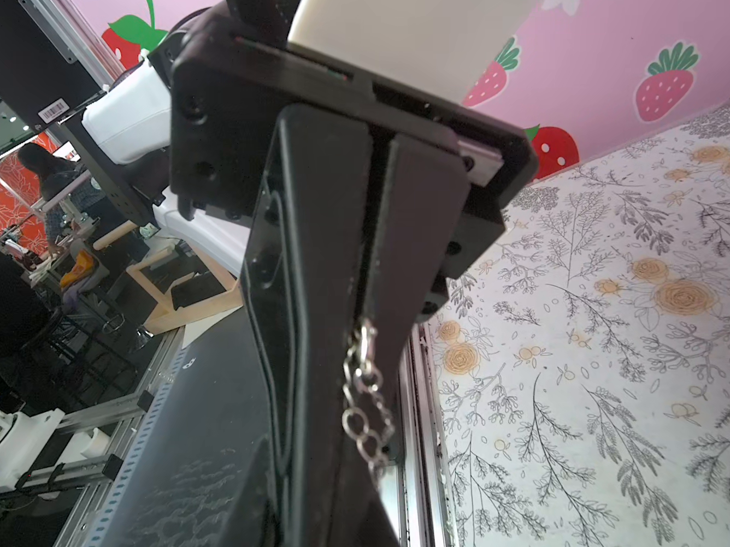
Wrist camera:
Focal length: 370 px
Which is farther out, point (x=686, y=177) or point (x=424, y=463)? Point (x=686, y=177).
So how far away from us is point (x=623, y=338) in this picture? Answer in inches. Approx. 15.3 inches.
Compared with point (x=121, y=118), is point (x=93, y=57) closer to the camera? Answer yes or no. No.
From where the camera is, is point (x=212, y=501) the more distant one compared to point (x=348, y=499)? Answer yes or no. Yes.
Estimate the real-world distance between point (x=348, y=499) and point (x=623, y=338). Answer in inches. Approx. 15.7 inches.
